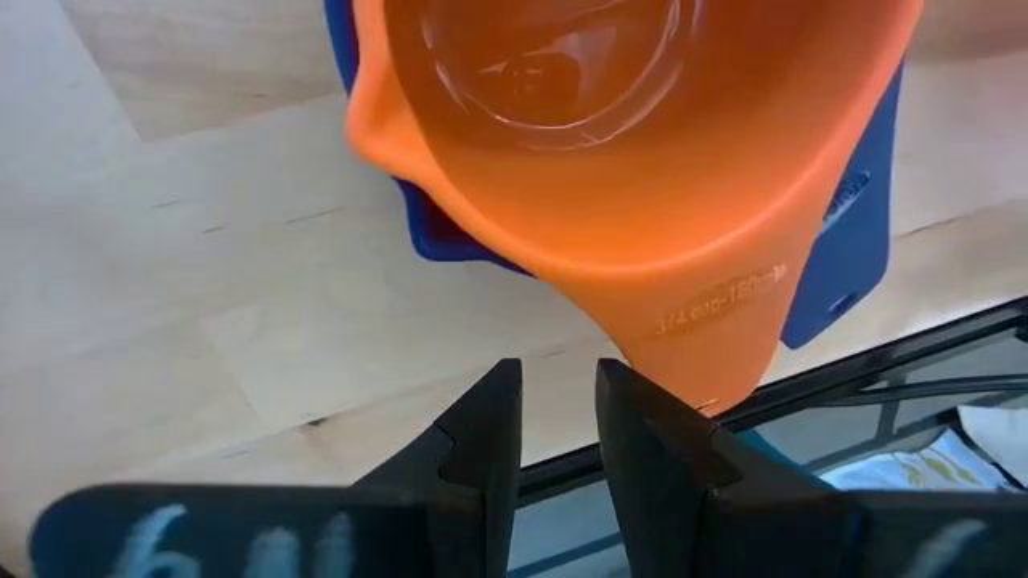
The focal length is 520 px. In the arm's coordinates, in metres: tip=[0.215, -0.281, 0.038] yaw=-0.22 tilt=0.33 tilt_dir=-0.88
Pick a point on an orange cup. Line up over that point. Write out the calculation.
Orange cup: at (627, 146)
Going straight down, the gripper lands at: (509, 274)
Gap right in the picture: about 0.023 m
Gap up in the picture: about 0.041 m
Picture right, in the arm's axes = (cos(yaw), sin(yaw)) = (cos(-0.22), sin(-0.22)) = (0.976, -0.218)
Picture up, in the arm's axes = (-sin(yaw), cos(yaw)) = (0.218, 0.976)
Move = gap right * picture right + gap up * picture up = 0.023 * (0.976, -0.218) + 0.041 * (0.218, 0.976) = (0.031, 0.035) m
Goal = tip + move = (0.215, -0.281) + (0.031, 0.035) = (0.246, -0.246) m
Distance to move = sqrt(0.031^2 + 0.035^2) = 0.047 m
Already lined up (within 0.02 m)? 0.047 >= 0.02, so no
